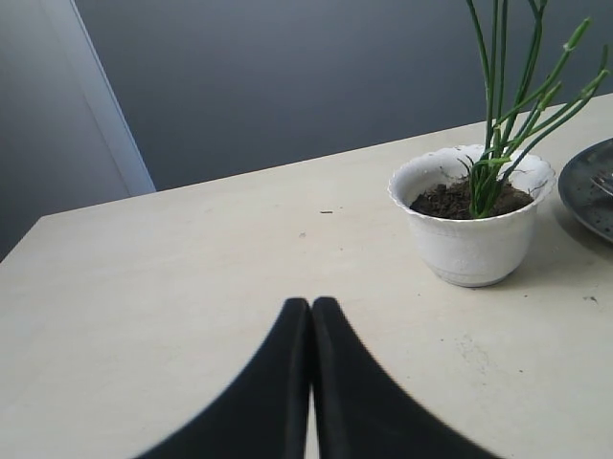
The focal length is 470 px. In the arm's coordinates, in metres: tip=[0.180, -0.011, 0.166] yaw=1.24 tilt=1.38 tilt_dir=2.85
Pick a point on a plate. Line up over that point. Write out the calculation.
Plate: at (590, 205)
Going straight down, the gripper lands: below the picture
Error right in the picture ≈ 0.241 m
Error up in the picture ≈ 0.306 m
Picture right, in the arm's axes = (cos(yaw), sin(yaw)) = (cos(1.24), sin(1.24)) = (0.325, 0.946)
Picture up, in the arm's axes = (-sin(yaw), cos(yaw)) = (-0.946, 0.325)
Move = error right × picture right + error up × picture up = 0.241 × (0.325, 0.946) + 0.306 × (-0.946, 0.325) = (-0.211, 0.327) m
Goal = tip + move = (0.180, -0.011) + (-0.211, 0.327) = (-0.031, 0.316) m
Distance to move = √((-0.211)² + 0.327²) = 0.389 m
Already lined up (within 0.02 m)? 0.389 ≥ 0.02, so no
